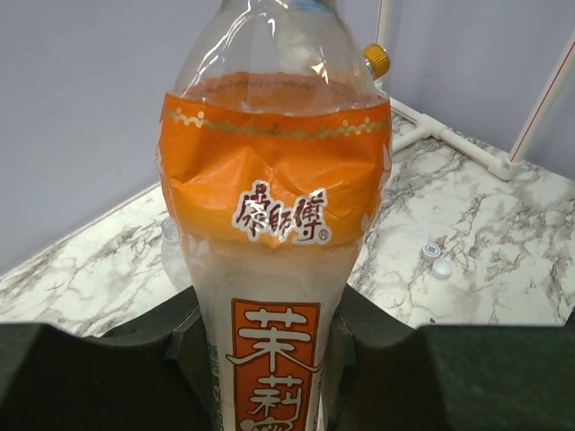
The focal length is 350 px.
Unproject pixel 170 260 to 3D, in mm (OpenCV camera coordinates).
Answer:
(-178, 61, 522)

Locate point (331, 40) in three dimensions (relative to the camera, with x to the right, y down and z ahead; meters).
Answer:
(0.009, -0.040, 0.078)

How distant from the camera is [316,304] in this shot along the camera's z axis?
8.4 centimetres

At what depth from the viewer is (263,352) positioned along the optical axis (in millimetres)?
87

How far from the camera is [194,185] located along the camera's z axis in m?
0.075

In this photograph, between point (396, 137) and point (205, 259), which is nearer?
point (205, 259)

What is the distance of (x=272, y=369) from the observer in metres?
0.089

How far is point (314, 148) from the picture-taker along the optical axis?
74 mm

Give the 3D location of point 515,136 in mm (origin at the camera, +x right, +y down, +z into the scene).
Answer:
(504, -186, 781)

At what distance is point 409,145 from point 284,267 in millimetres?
783

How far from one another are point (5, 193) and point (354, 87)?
671 mm

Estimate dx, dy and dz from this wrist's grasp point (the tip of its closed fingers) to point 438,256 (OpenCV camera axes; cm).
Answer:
(25.8, 4.3, 44.4)

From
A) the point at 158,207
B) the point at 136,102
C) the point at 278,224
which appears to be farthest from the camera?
the point at 158,207

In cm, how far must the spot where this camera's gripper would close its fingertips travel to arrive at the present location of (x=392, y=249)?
49.7

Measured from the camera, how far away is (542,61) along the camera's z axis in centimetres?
66.6

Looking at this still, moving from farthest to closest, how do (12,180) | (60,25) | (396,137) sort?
1. (396,137)
2. (12,180)
3. (60,25)

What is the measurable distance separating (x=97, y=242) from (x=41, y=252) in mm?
101

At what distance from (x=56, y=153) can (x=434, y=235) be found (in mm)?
663

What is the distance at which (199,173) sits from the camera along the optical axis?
2.97 inches

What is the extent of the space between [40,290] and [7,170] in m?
0.202

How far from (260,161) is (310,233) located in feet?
0.060

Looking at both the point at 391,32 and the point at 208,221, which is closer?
the point at 208,221

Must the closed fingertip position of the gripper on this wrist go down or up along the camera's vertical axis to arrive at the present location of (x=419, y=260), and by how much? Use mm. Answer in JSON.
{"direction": "down", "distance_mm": 50}

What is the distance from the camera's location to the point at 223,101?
0.249 ft

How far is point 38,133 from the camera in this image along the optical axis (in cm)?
54.7

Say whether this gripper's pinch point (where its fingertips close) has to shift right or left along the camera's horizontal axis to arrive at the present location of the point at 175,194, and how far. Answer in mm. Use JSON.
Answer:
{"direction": "left", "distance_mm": 19}

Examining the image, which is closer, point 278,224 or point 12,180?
point 278,224
